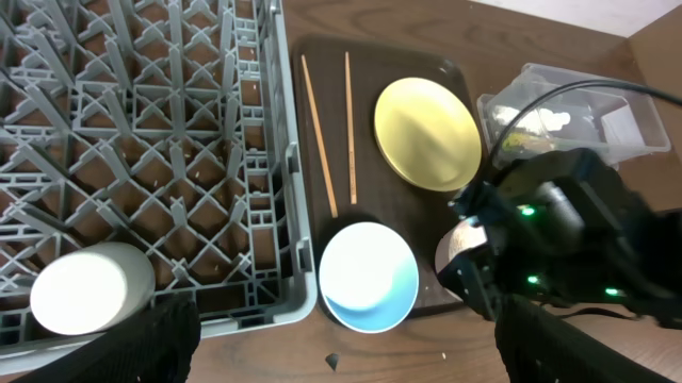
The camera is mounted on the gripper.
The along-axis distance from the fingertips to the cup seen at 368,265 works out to 27 centimeters.
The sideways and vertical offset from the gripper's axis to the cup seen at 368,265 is 3 centimeters to the right and 20 centimeters down.
